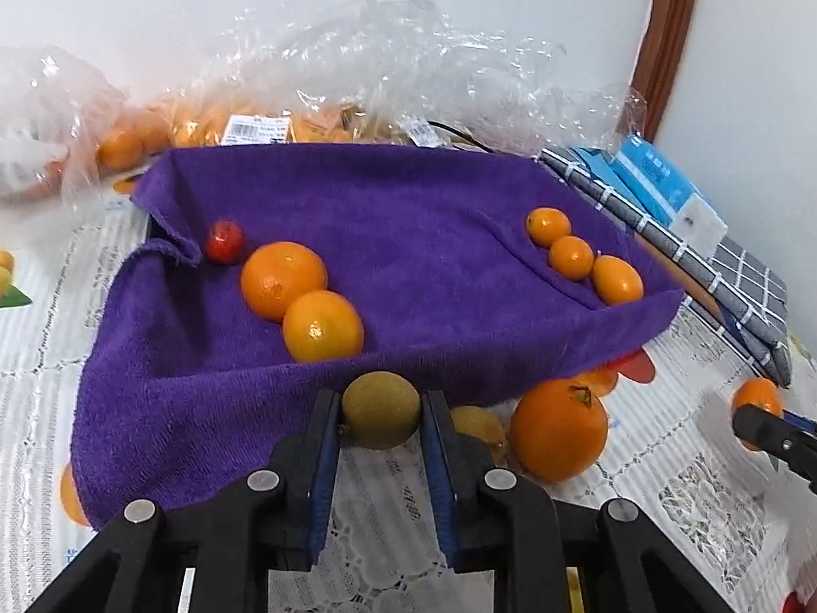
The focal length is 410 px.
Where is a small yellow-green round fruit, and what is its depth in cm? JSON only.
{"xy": [380, 402], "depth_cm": 11.0}
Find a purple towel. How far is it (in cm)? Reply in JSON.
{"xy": [191, 387], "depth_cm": 11.7}
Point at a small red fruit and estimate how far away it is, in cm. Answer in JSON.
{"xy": [225, 246], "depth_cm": 20.6}
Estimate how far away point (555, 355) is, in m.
0.181
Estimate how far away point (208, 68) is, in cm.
33.2
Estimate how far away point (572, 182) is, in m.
0.344
